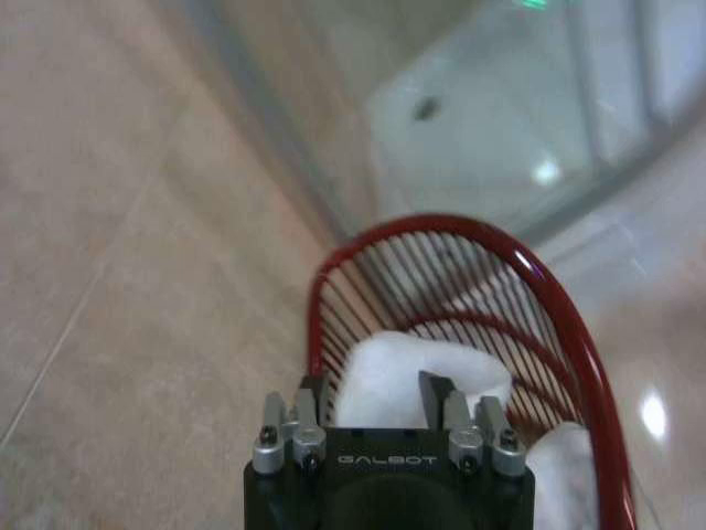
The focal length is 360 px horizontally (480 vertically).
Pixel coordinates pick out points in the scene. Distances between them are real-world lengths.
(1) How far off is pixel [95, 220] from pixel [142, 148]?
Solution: 6.6 centimeters
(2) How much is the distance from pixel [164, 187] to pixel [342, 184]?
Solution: 22.4 centimeters
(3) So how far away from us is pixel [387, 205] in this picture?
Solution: 47.9 centimeters
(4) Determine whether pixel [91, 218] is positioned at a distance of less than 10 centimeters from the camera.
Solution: no
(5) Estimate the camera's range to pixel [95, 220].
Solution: 21.5 centimeters
